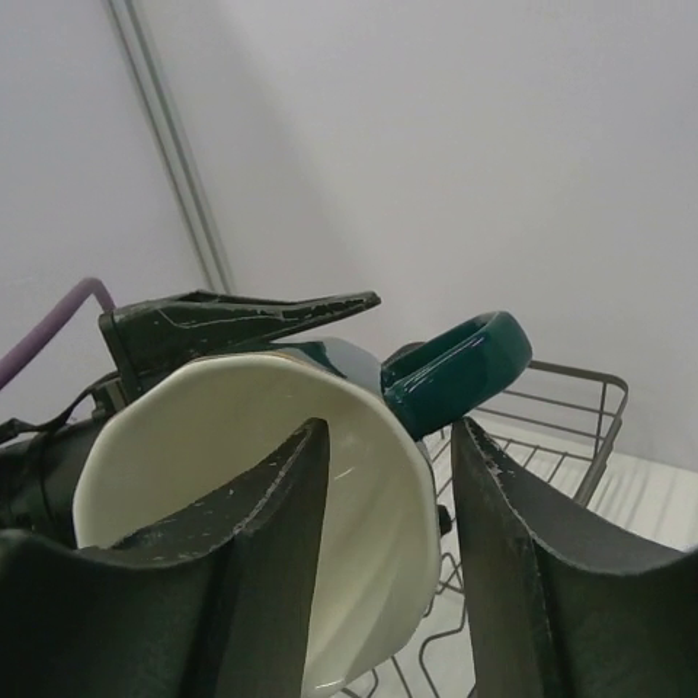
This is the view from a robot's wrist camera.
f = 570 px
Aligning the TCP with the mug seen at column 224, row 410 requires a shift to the left.
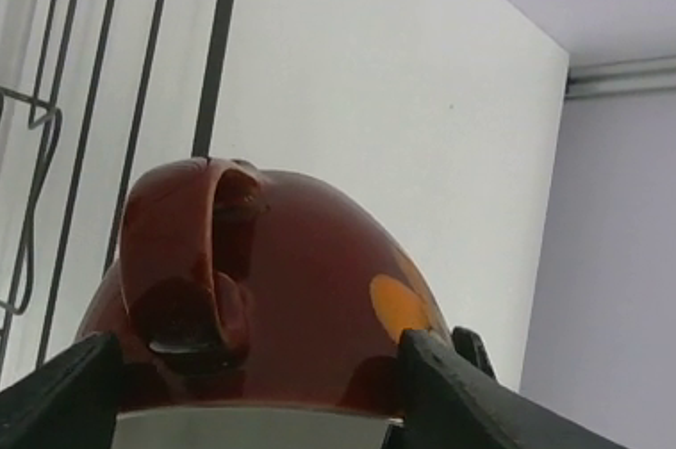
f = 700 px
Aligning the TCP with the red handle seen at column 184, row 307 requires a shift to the left.
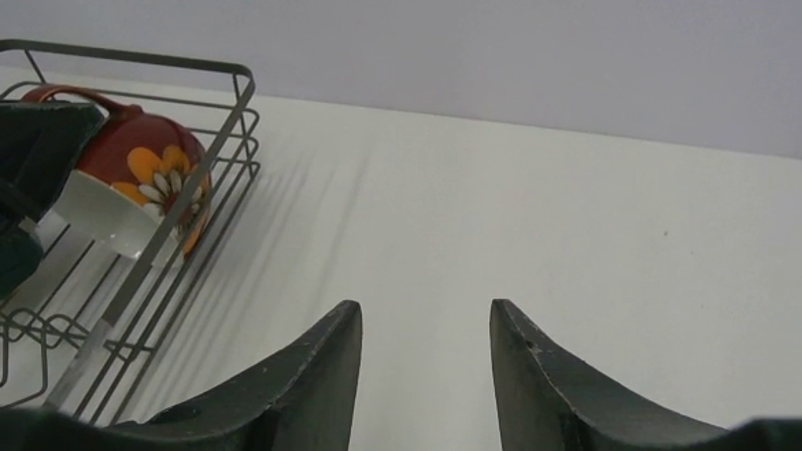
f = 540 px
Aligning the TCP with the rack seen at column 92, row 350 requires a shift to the left.
